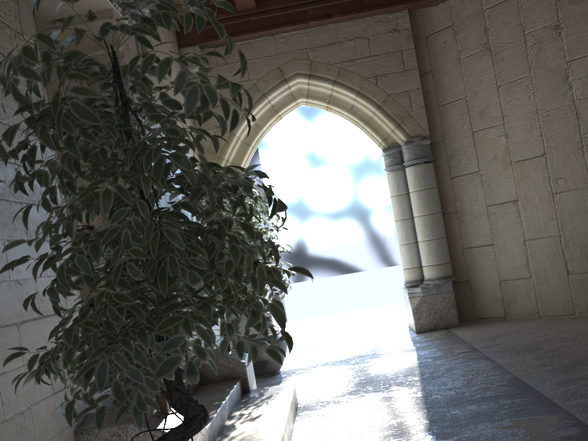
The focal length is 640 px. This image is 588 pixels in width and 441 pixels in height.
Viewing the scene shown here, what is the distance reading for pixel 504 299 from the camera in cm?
571

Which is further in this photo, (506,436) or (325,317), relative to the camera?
(325,317)

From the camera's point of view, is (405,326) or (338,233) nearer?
(405,326)

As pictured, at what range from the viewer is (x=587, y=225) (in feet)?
16.8

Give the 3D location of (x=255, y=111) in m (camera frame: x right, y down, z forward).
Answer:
(-0.36, -1.01, 6.02)

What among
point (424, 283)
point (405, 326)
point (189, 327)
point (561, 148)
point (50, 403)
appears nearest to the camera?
point (189, 327)

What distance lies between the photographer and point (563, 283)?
5.31 metres

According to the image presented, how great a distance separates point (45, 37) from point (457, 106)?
496 centimetres

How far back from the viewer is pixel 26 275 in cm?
219

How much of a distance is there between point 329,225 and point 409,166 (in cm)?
205

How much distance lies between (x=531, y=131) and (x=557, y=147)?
0.26 meters

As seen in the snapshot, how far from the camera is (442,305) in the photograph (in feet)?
19.0

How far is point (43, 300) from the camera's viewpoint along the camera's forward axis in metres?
2.28

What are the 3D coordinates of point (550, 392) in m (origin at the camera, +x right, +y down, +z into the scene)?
(1.27, 0.86, 3.15)

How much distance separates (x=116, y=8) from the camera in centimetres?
396

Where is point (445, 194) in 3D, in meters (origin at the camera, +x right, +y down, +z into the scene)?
(1.43, -0.25, 6.08)

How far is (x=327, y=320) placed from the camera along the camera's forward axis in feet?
26.9

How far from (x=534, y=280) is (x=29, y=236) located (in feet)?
14.6

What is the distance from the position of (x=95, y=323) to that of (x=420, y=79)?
5.32 m

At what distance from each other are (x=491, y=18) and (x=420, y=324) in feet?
9.02

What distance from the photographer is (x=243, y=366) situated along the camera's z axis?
12.7 feet

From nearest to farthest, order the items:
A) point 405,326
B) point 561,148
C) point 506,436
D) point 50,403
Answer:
point 50,403 < point 506,436 < point 561,148 < point 405,326
